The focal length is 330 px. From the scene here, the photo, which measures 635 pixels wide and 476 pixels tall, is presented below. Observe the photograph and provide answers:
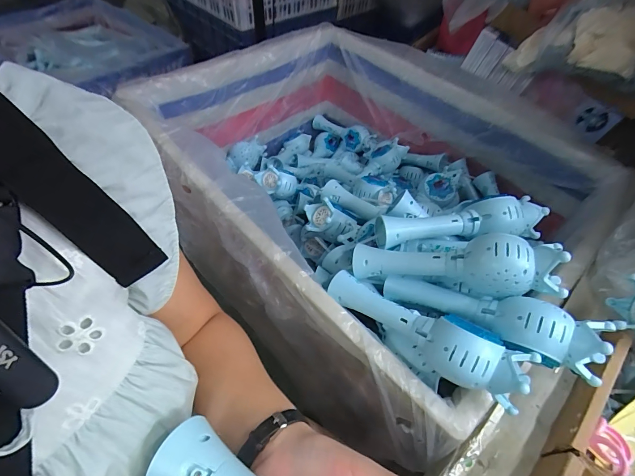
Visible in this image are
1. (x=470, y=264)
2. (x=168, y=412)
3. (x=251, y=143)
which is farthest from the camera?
(x=251, y=143)

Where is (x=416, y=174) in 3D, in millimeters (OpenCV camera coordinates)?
(265, -170, 895)

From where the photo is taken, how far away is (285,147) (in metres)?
0.98

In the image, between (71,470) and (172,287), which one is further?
(172,287)

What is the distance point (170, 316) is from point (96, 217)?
0.13 meters

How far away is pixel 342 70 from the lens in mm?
922

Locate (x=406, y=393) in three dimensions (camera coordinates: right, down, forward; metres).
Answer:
(0.096, 0.167, 0.360)

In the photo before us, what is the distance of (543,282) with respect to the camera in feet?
1.16

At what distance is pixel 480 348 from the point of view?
1.064 ft

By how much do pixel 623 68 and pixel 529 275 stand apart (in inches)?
18.94

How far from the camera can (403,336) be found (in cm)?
39.9

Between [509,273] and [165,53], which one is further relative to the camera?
[165,53]

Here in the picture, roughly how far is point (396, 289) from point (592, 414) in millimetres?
229

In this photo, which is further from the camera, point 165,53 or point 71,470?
point 165,53

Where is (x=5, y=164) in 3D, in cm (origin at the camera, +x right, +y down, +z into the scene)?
(-14.8, -3.5, 15.8)

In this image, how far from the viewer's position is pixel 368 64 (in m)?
0.86

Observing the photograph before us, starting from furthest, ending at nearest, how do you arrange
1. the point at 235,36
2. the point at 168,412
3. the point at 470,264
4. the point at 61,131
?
the point at 235,36
the point at 470,264
the point at 168,412
the point at 61,131

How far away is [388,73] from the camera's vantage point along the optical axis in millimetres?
837

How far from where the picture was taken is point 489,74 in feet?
2.41

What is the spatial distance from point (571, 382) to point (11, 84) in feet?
1.85

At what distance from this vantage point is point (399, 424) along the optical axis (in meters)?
0.37

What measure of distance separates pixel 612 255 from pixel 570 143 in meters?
0.30

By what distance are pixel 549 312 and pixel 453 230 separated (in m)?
0.17
